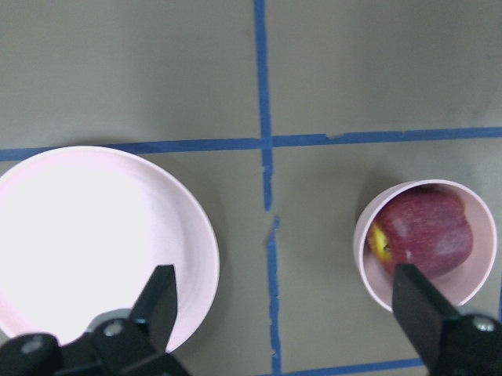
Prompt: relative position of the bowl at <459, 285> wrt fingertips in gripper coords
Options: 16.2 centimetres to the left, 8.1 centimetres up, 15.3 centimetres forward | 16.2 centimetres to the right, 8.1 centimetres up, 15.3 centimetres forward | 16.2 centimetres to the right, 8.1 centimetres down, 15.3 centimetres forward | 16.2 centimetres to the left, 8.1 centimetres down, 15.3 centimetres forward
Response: 16.2 centimetres to the right, 8.1 centimetres down, 15.3 centimetres forward

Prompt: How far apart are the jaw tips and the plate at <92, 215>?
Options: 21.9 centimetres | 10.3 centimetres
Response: 21.9 centimetres

